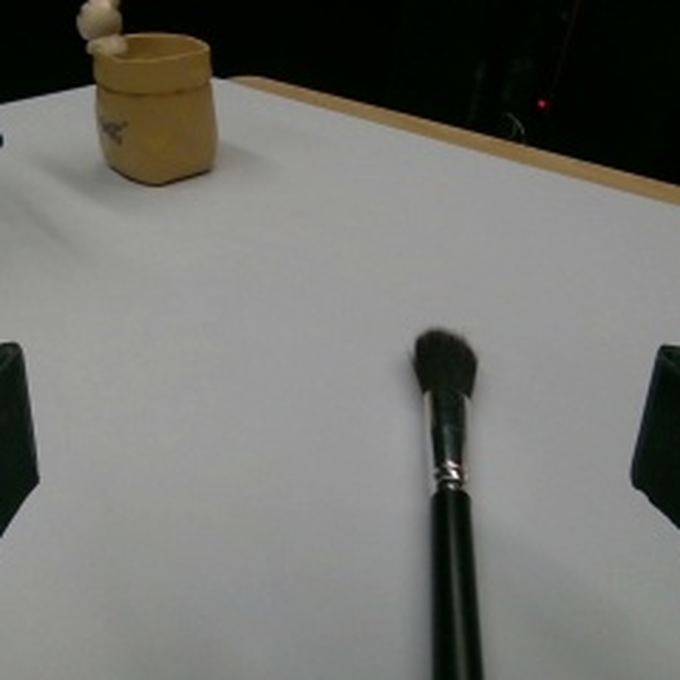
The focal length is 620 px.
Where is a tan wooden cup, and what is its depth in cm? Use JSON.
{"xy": [154, 106], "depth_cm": 36.8}
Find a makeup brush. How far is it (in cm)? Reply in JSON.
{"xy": [446, 361], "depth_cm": 22.0}
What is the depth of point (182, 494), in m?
0.192
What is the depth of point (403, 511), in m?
0.187
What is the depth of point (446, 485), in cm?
18.0
